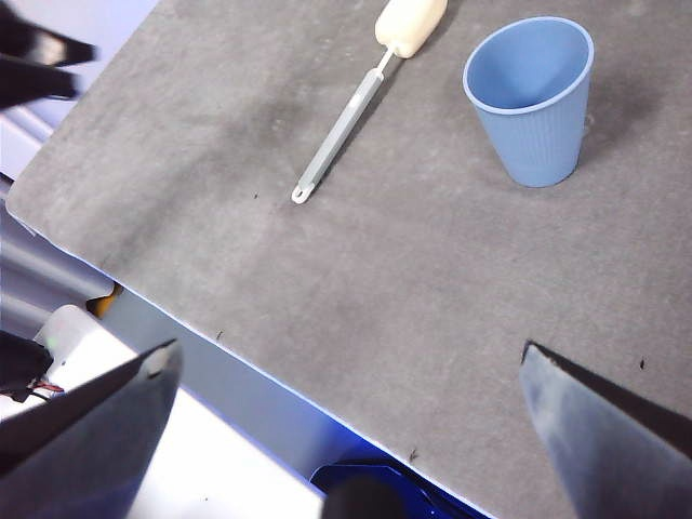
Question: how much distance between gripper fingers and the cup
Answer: 29.3 centimeters

